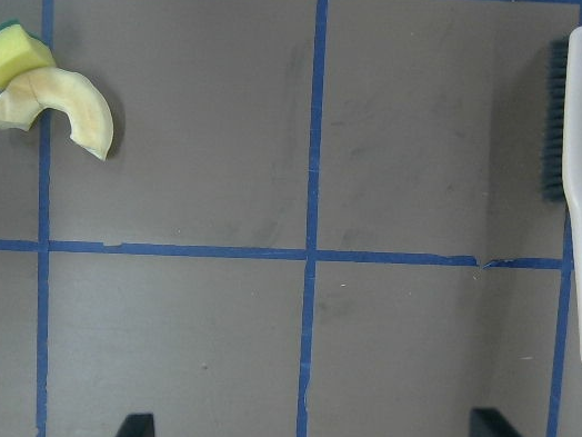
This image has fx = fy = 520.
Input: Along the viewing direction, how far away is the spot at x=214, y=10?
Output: 45.8 cm
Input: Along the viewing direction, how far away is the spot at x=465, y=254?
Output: 47.7 cm
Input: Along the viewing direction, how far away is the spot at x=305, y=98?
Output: 46.5 cm
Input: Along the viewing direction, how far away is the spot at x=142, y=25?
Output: 45.7 cm
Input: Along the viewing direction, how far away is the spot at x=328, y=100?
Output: 46.6 cm
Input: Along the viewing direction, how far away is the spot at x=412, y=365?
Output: 48.0 cm
